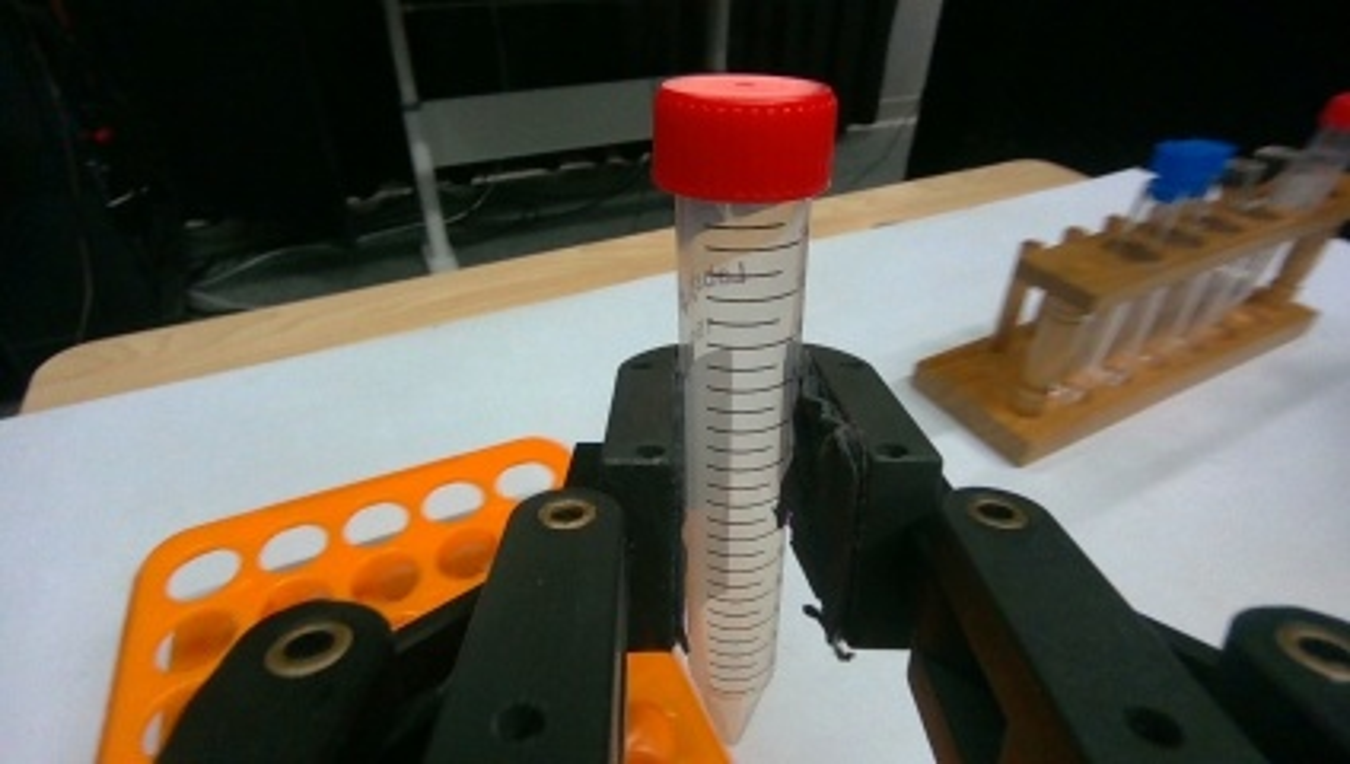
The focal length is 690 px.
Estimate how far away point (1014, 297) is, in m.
0.322
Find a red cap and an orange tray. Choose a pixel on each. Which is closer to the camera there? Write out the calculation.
Red cap: at (743, 138), depth ≈ 6.3 cm
Orange tray: at (418, 507), depth ≈ 21.0 cm
Comparison: 6.3 < 21.0
Answer: red cap
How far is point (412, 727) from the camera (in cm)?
6.1
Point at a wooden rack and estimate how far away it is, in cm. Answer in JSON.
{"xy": [1042, 383], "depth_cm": 29.0}
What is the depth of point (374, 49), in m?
1.814
